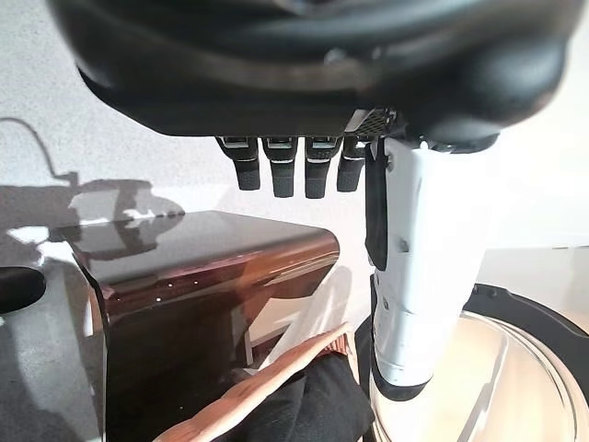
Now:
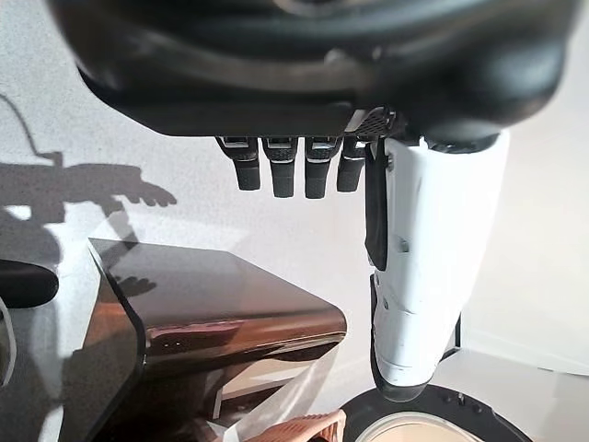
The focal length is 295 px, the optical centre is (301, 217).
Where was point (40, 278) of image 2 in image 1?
[24, 278]
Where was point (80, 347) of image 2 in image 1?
[91, 333]
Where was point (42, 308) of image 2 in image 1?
[38, 306]
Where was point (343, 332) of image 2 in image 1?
[336, 252]
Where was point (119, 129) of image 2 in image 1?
[47, 104]
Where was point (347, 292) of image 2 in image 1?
[348, 222]
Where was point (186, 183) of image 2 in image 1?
[144, 148]
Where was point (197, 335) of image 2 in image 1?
[169, 284]
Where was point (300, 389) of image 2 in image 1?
[324, 321]
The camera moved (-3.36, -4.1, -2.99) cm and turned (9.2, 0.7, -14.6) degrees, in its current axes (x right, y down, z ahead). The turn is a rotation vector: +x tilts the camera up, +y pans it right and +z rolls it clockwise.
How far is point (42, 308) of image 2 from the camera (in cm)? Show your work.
Match in image 1: (38, 306)
Lens distortion: small
Corrected for the turn = (38, 306) rotated by (-9.2, -0.7, 14.6) degrees = (-2, 286)
Parallax in x = -2 - 42 = -44 px
Pixels from centre = -2 - 301 = -303 px
Depth = (focal length * move right - pixels from centre * move ahead) / parallax = (295 * (-3.36) - (-303) * (-2.99)) / (-44) = (-991.2 - 905.97) / (-44) = -1897.17 / (-44) = 43.1 cm
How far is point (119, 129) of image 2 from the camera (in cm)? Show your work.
Match in image 1: (47, 104)
Lens distortion: small
Corrected for the turn = (47, 104) rotated by (-9.2, -0.7, 14.6) degrees = (86, 98)
Parallax in x = 86 - 119 = -33 px
Pixels from centre = 86 - 301 = -215 px
Depth = (focal length * move right - pixels from centre * move ahead) / parallax = (295 * (-3.36) - (-215) * (-2.99)) / (-33) = (-991.2 - 642.85) / (-33) = -1634.05 / (-33) = 49.5 cm
